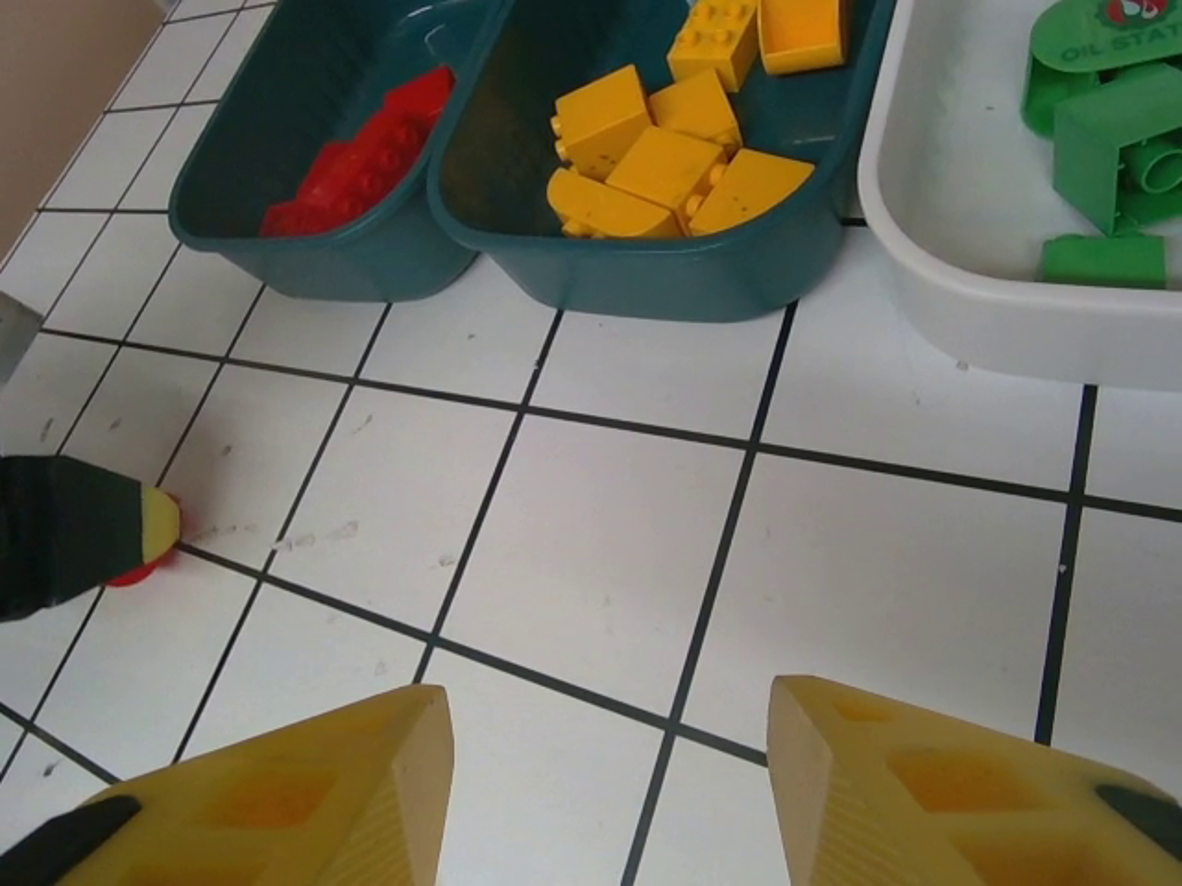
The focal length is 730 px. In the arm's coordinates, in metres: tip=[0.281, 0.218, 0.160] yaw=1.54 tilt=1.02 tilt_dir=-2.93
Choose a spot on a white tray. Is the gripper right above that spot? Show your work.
White tray: at (963, 203)
Where the gripper would land: (790, 792)
Gap right in the image: about 0.091 m
Gap up in the image: about 0.189 m
Image right, in the arm's axes = (cos(yaw), sin(yaw)) = (cos(1.54), sin(1.54)) = (0.031, 1.000)
Image up, in the arm's axes = (-sin(yaw), cos(yaw)) = (-1.000, 0.031)
Move = gap right * image right + gap up * image up = 0.091 * (0.031, 1.000) + 0.189 * (-1.000, 0.031) = (-0.186, 0.097) m
Target = tip + move = (0.281, 0.218) + (-0.186, 0.097) = (0.095, 0.315) m
Distance to move = sqrt((-0.186)^2 + 0.097^2) = 0.210 m
Lined up (within 0.02 m)? 0.210 >= 0.02, so no
